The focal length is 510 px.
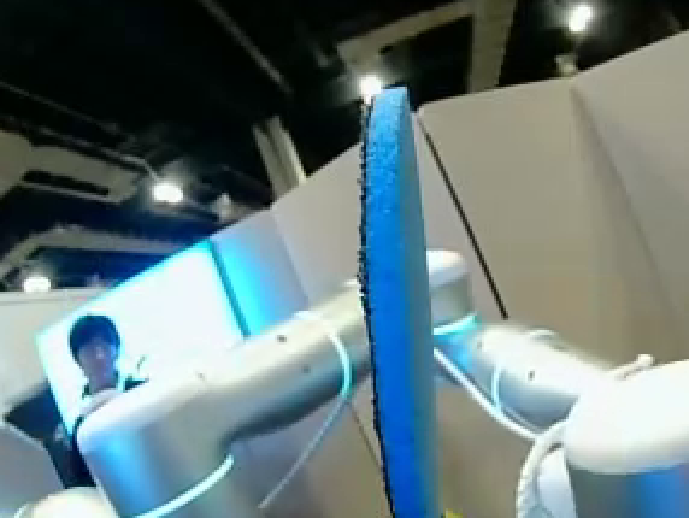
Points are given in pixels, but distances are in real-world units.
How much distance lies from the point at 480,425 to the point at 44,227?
4.91 meters

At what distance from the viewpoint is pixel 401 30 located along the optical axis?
15.973 ft

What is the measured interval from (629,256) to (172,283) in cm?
184.6

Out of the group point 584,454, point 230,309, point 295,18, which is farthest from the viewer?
point 295,18

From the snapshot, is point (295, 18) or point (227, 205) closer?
point (295, 18)

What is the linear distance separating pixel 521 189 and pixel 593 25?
409.8 cm

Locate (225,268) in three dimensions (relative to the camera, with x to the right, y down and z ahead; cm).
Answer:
(-50.6, 3.2, 211.3)

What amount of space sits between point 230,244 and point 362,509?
129.5 cm

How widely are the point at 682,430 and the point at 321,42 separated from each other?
5.26 meters

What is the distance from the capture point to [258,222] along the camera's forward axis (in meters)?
2.20

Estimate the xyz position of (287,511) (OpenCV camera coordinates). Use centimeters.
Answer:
(-28.2, 109.6, 203.3)

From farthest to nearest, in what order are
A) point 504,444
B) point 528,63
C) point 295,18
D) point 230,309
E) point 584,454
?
point 528,63
point 295,18
point 230,309
point 504,444
point 584,454

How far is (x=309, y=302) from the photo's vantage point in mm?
2138

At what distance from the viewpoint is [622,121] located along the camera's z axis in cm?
176.4

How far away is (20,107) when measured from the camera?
357.4cm

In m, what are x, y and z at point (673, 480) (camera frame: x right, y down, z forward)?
(0.114, 0.076, 0.138)

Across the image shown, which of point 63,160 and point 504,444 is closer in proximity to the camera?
point 504,444

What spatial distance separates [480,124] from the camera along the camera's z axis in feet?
5.72

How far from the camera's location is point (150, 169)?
5151mm

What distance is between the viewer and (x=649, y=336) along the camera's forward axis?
1.69 meters

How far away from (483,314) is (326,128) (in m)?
4.43

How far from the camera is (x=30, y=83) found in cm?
338.4

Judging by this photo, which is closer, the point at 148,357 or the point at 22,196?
the point at 148,357
